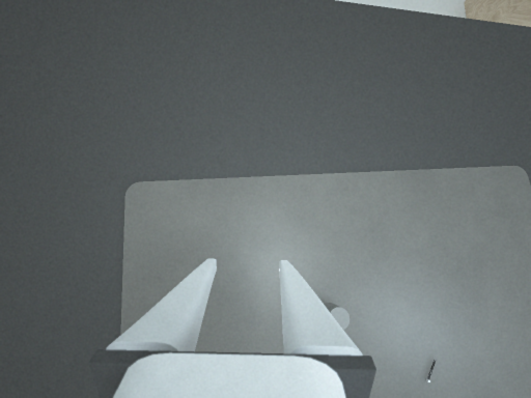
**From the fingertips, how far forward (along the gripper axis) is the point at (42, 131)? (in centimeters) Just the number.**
20.0

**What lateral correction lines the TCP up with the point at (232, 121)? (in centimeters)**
3.6 to the left

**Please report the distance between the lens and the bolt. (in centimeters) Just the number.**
31.4

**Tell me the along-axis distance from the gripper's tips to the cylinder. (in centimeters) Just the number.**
8.7

